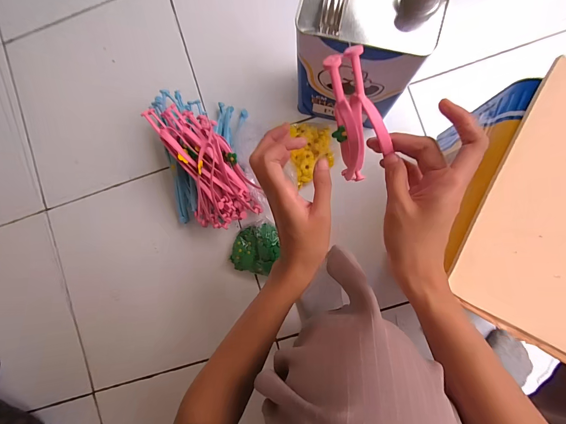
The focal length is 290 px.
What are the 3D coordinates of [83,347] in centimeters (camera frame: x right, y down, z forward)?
(-41.3, 28.1, 57.9)

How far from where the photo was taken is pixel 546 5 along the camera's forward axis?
0.635 m

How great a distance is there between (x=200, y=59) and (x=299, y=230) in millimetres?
519

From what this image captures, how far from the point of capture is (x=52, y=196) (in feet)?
2.032

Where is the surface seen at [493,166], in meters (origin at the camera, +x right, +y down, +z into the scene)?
(0.237, -0.051, 0.335)

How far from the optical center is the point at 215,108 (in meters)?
0.590

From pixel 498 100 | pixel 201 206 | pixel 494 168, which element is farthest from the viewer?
pixel 201 206

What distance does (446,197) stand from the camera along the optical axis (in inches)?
8.43

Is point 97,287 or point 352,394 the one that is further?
point 97,287

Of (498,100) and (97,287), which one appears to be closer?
(498,100)

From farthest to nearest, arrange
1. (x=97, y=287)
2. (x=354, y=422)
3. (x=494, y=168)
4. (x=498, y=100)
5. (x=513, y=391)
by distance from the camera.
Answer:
(x=97, y=287)
(x=498, y=100)
(x=494, y=168)
(x=513, y=391)
(x=354, y=422)

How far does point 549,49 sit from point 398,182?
69.2 cm

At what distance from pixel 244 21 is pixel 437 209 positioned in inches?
24.06

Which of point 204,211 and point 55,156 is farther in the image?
point 55,156

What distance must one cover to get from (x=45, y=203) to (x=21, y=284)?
20.5 centimetres

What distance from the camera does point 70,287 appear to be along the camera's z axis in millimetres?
585

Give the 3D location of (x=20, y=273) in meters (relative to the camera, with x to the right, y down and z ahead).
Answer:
(-0.604, 0.142, 0.639)

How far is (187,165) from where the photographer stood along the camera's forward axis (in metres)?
0.468

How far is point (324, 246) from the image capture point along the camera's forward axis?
27.3 centimetres

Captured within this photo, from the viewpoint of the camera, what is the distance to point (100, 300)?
2.000 ft

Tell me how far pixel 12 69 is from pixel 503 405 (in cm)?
98.2

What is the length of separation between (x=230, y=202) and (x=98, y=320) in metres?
0.403

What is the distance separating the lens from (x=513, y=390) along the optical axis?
0.214 meters
